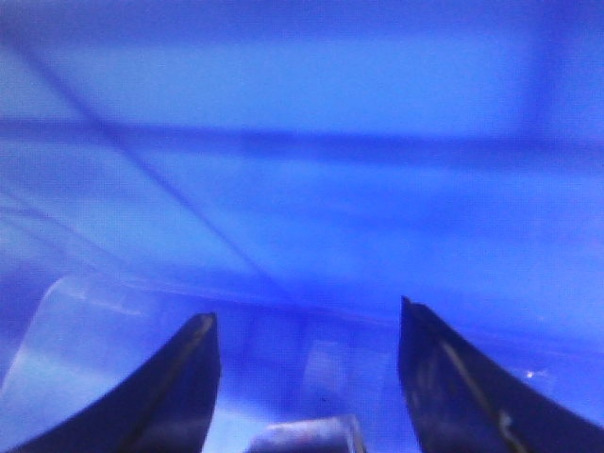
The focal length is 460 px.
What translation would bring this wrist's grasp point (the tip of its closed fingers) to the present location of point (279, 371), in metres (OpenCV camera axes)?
(-0.011, 0.029, 0.065)

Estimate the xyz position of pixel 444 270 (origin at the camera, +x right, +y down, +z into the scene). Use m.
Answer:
(0.035, 0.014, 0.118)

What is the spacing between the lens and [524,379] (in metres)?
0.149

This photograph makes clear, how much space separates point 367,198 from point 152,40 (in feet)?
0.158

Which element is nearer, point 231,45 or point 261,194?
point 231,45

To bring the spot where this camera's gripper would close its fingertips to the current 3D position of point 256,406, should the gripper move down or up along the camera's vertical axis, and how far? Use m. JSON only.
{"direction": "down", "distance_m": 0.040}

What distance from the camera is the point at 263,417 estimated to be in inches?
6.83

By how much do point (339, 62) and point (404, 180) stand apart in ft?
0.097

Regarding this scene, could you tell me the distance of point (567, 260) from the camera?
0.097 meters

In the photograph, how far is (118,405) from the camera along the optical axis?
75 mm

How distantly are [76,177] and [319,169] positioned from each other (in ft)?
0.220

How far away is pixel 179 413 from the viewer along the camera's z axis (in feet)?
0.282

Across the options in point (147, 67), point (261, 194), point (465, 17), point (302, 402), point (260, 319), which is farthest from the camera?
point (260, 319)

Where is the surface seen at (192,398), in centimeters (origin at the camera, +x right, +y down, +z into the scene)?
(-2.3, 3.7, 9.4)

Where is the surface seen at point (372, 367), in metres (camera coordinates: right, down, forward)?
(0.025, 0.057, 0.174)

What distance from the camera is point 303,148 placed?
3.19 inches

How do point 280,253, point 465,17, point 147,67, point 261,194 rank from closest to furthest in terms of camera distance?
point 465,17 → point 147,67 → point 261,194 → point 280,253

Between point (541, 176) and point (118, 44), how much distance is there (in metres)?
0.067

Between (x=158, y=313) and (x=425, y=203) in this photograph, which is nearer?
(x=425, y=203)

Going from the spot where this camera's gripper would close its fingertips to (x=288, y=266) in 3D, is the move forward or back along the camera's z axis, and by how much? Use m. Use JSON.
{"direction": "forward", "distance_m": 0.027}

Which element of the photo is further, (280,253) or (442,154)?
(280,253)

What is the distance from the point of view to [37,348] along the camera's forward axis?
21.1 centimetres

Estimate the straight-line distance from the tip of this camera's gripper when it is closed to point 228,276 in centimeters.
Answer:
6.2

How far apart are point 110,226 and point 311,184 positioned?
0.083 meters

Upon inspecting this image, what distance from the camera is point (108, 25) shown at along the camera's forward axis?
0.064m

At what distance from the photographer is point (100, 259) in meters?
0.192
